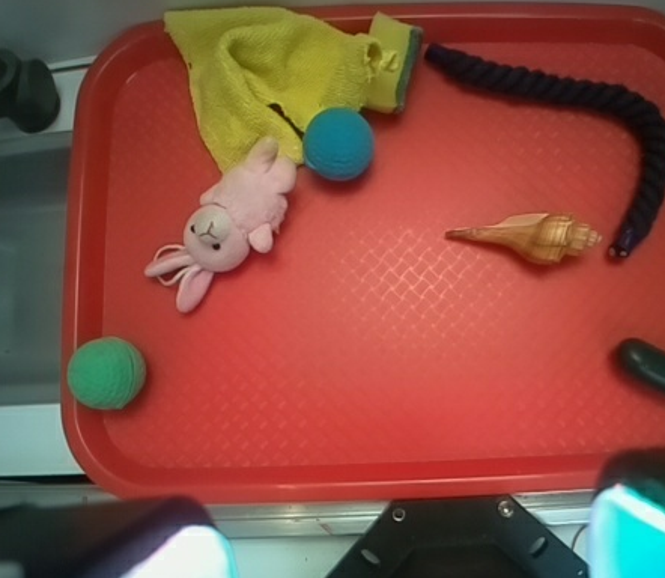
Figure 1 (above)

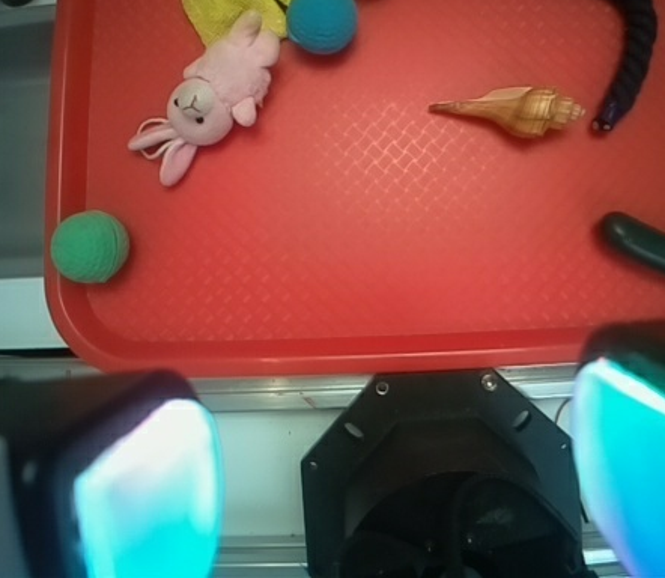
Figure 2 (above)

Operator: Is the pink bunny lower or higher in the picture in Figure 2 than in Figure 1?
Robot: higher
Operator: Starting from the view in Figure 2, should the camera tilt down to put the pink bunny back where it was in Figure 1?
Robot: no
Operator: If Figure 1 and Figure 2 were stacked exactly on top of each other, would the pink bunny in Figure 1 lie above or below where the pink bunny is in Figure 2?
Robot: below
